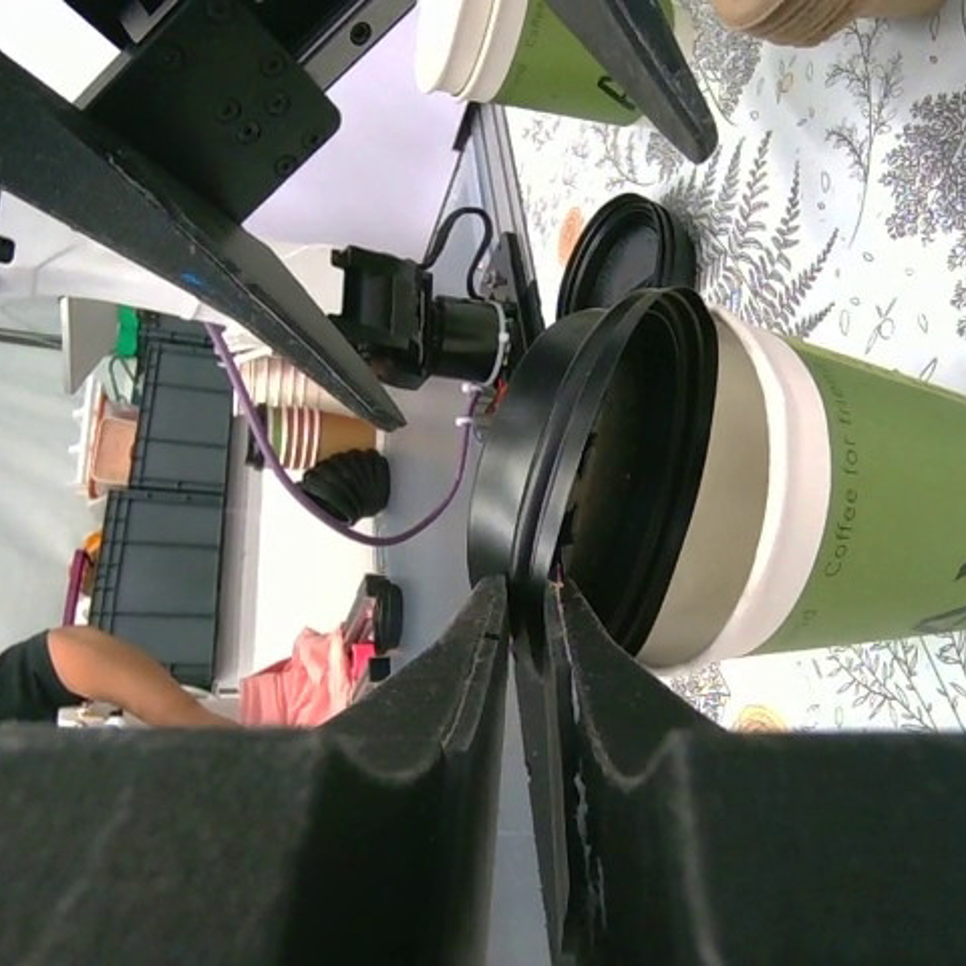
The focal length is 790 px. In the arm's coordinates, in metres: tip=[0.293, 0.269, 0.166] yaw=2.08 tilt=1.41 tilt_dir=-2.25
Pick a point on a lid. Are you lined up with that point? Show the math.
Lid: pixel (594, 475)
Going straight down, the gripper lands at: (815, 613)
Offset right in the image ≈ 0.010 m, after correcting for the viewing angle (in raw pixels, the point is left of the landing spot)
Offset up in the image ≈ 0.021 m
Image right, in the arm's axes = (cos(yaw), sin(yaw)) = (cos(2.08), sin(2.08)) = (-0.487, 0.873)
Image up, in the arm's axes = (-sin(yaw), cos(yaw)) = (-0.873, -0.487)
Move = offset right · image right + offset up · image up = 0.010 · (-0.487, 0.873) + 0.021 · (-0.873, -0.487) = (-0.023, -0.001) m
Target = tip + move = (0.293, 0.269) + (-0.023, -0.001) = (0.270, 0.268) m
Distance to move = √((-0.023)² + (-0.001)²) = 0.023 m
Lined up (within 0.02 m)? 0.023 ≥ 0.02, so no
